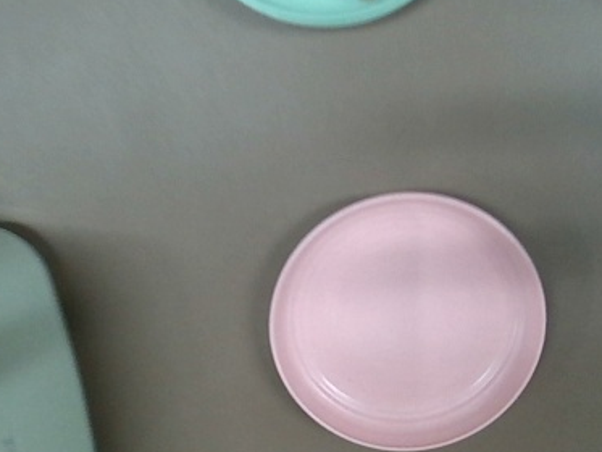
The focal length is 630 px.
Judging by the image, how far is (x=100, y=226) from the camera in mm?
460

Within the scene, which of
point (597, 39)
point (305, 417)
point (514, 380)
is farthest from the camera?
point (305, 417)

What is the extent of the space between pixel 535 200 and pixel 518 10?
0.420ft

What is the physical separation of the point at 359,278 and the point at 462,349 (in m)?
0.096

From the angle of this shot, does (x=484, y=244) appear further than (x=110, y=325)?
No

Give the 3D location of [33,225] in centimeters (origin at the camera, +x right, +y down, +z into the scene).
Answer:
(-19.1, 0.0, 46.2)

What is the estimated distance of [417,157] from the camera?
1.432ft

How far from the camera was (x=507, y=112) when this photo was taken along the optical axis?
42.6cm

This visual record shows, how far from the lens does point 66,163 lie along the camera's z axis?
17.77 inches

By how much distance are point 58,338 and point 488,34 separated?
36.0 centimetres

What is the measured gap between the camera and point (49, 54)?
17.17 inches

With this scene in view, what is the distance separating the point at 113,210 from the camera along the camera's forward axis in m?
0.457

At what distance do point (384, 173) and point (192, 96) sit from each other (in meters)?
0.141

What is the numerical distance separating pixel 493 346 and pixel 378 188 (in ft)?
0.485

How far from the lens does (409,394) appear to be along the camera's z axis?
0.470 metres

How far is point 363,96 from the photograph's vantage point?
43.0 cm

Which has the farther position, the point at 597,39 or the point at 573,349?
the point at 573,349

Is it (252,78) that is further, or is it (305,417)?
(305,417)

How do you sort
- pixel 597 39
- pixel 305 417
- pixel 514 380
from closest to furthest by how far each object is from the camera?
pixel 597 39, pixel 514 380, pixel 305 417

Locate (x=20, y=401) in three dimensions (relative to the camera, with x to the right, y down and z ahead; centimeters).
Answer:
(-17.2, 10.8, 38.6)

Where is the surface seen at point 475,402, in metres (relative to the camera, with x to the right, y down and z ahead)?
(0.133, 0.134, 0.459)

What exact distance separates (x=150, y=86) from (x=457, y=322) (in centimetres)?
27.4

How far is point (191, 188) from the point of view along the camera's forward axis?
450mm
